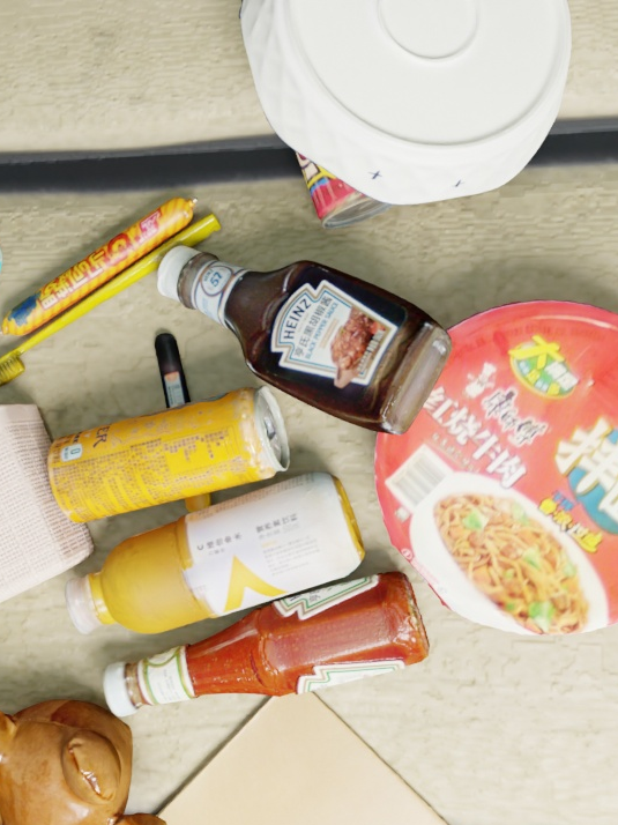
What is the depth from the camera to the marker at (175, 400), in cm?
70.7
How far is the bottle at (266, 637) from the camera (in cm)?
67.0
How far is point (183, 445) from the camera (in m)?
0.640
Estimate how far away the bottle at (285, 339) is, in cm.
64.6
